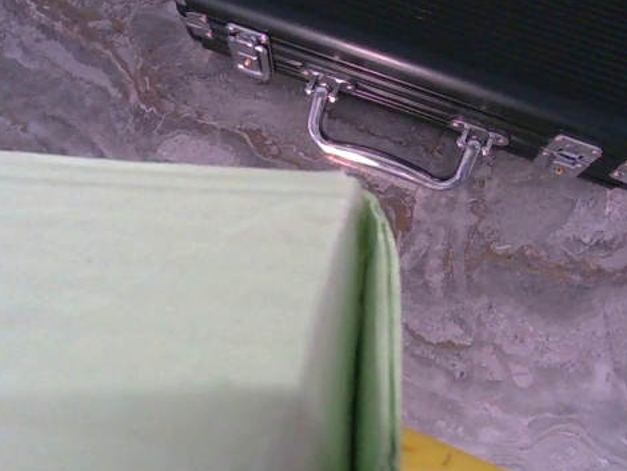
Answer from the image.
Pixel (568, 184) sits 32.0 centimeters from the camera.
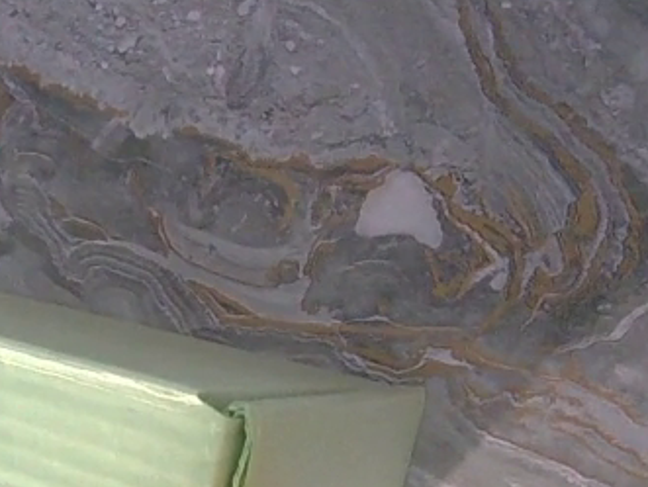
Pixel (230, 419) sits 9.3 centimeters from the camera.
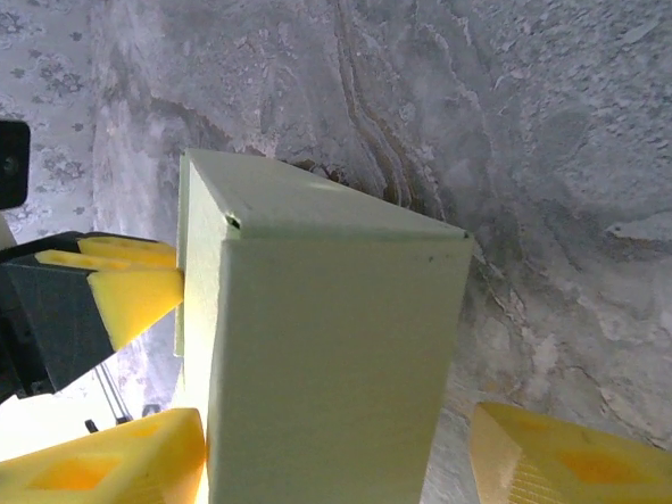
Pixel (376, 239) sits 7.3 centimeters from the camera.
